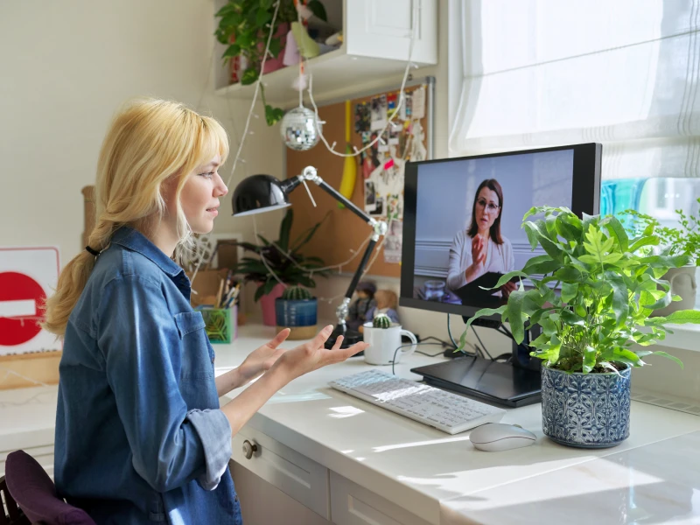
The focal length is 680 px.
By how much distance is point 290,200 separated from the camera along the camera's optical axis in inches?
98.4

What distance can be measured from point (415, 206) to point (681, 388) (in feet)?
2.22

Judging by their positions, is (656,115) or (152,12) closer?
(656,115)

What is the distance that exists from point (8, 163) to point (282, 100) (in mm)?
925

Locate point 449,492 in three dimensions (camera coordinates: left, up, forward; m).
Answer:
(-0.13, -0.29, 0.87)

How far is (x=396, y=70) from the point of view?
1.91 meters

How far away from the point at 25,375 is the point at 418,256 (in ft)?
3.45

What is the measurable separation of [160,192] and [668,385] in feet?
3.39

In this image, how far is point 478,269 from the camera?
1420mm

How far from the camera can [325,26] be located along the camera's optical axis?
196 cm

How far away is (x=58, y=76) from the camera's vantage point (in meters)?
2.10

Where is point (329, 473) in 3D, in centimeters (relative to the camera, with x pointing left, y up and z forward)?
(3, -34, 110)

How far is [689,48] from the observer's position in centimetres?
131

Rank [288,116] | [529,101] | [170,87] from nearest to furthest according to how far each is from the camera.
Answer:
1. [529,101]
2. [288,116]
3. [170,87]

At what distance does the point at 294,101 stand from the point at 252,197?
85 centimetres

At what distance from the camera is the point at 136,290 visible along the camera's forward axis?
3.01 ft

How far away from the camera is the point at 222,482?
1057 mm

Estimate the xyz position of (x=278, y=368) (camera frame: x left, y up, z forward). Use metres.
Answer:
(0.11, -0.17, 1.08)

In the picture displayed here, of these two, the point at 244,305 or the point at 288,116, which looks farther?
the point at 244,305

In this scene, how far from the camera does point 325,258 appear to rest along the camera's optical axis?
2334 millimetres

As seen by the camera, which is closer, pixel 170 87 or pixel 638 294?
pixel 638 294

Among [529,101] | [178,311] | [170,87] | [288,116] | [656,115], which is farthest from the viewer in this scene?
[170,87]

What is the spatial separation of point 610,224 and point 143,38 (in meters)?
1.77
